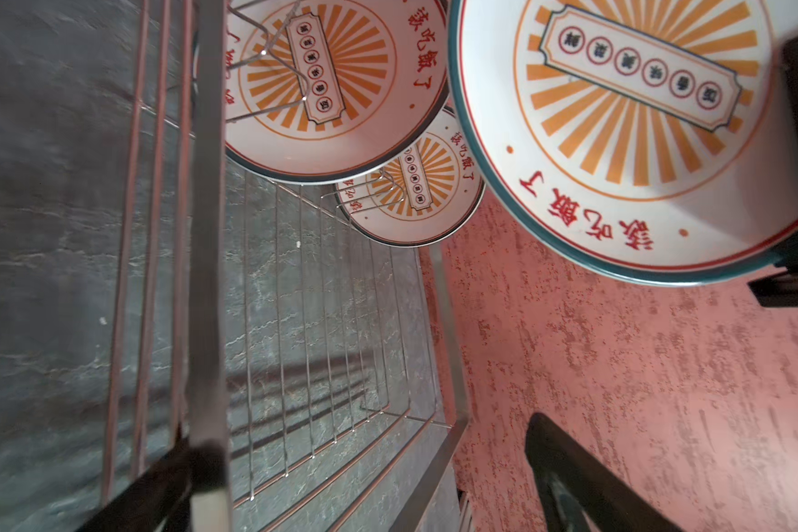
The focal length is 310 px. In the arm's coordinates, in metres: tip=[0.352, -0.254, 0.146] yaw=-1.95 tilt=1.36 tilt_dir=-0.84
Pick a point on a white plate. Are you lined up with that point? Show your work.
White plate: pixel (407, 215)
Where the gripper would land if it went straight down: (117, 447)
Error right in the picture ≈ 0.164 m
Error up in the picture ≈ 0.227 m
Picture right, in the arm's axes = (cos(yaw), sin(yaw)) = (cos(-1.95), sin(-1.95)) = (-0.370, -0.929)
Picture up, in the arm's axes = (-sin(yaw), cos(yaw)) = (0.929, -0.370)
Move = error right × picture right + error up × picture up = 0.164 × (-0.370, -0.929) + 0.227 × (0.929, -0.370) = (0.150, -0.236) m
New position = tip + move = (0.352, -0.254) + (0.150, -0.236) = (0.502, -0.490) m
Distance to move = √(0.150² + (-0.236)²) = 0.280 m
Lined up (within 0.02 m)? 0.280 ≥ 0.02, so no
